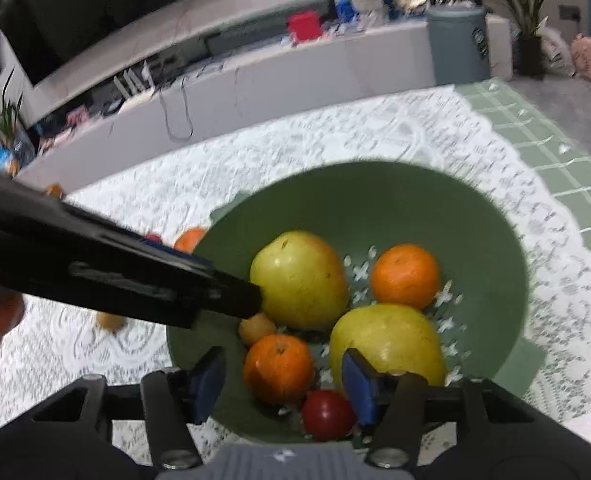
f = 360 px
The range from the camera to the red fruit located at (328, 415) is 6.8 in.
Seen from the camera, the small brown fruit located at (256, 328) lies at a depth of 9.3 in.
The z-distance from the camera to the green colander bowl located at (386, 186) is 9.8 in.
The range from the camera to the surface at (347, 44) is 53.5 in.
